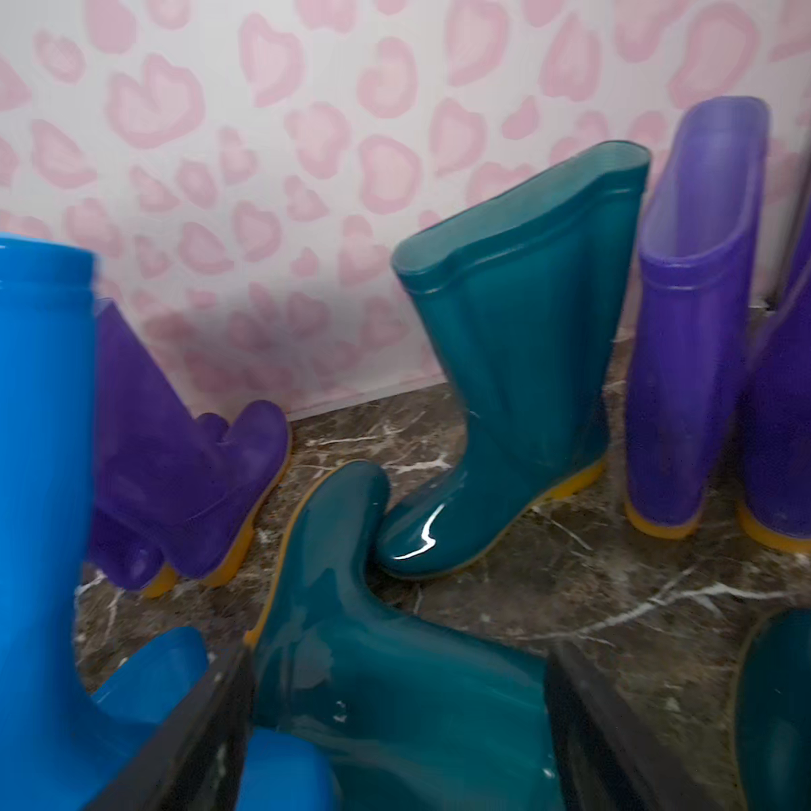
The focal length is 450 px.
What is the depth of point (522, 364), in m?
0.31
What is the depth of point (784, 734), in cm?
25.1
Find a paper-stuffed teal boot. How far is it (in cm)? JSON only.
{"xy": [514, 274], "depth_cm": 26.8}
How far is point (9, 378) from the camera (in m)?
0.14
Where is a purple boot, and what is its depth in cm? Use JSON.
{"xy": [185, 477], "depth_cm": 46.0}
